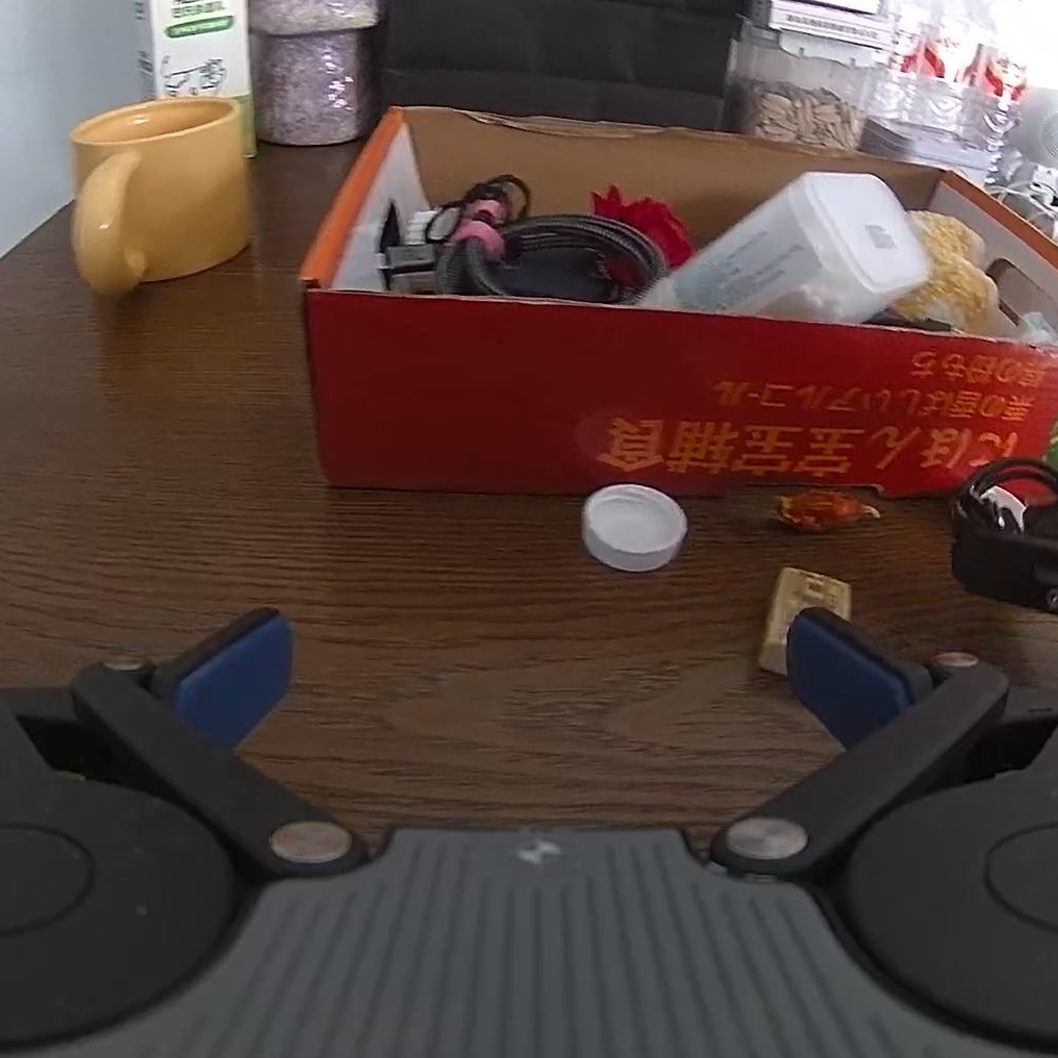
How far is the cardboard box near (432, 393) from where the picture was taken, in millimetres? 217 mm.
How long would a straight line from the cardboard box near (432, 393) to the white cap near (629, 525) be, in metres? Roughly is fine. 0.07 m.
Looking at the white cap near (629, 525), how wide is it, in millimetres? 31 mm.
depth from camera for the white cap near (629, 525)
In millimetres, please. 225 mm.
